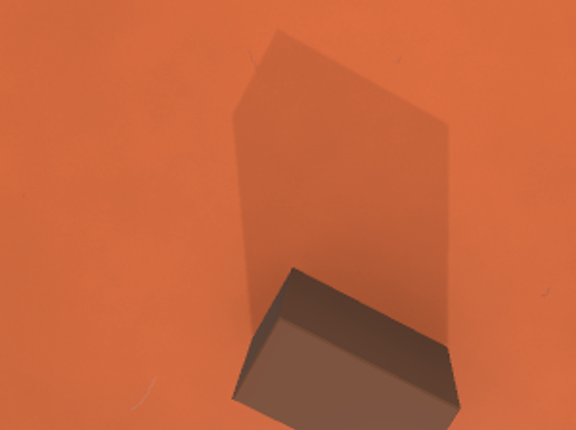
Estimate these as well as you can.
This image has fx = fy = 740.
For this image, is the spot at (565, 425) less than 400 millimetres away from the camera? yes
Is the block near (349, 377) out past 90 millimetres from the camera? yes
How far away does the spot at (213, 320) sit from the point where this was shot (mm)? 242 millimetres
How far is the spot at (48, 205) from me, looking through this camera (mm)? 236 millimetres
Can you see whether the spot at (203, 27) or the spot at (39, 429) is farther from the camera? the spot at (39, 429)
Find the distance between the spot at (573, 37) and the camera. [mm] 203 millimetres
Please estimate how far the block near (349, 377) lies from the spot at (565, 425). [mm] 87 millimetres
